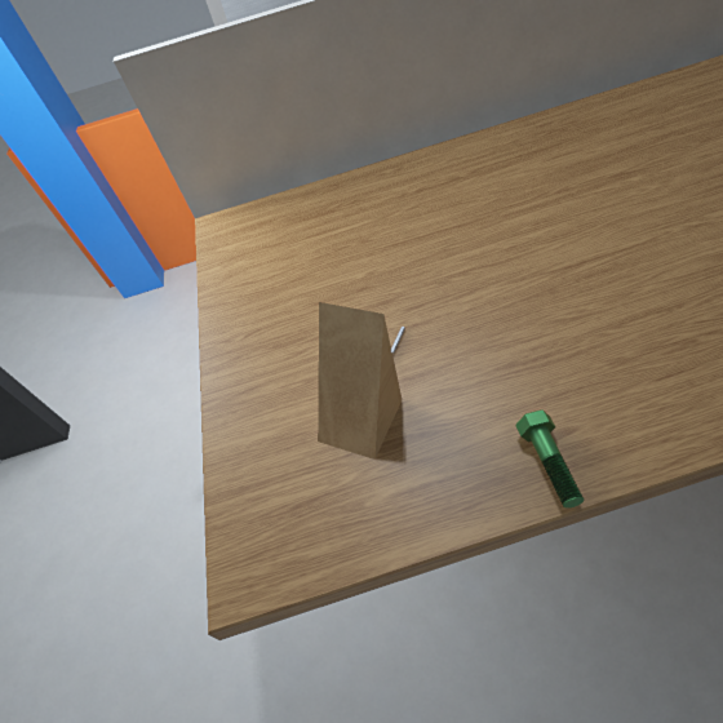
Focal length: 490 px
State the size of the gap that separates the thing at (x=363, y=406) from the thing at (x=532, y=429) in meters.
0.127
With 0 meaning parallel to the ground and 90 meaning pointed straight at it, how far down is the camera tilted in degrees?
49
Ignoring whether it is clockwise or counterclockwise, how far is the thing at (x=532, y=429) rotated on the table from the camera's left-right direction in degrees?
80
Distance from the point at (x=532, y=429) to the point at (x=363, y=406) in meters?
0.168
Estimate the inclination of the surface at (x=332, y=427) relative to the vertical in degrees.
30
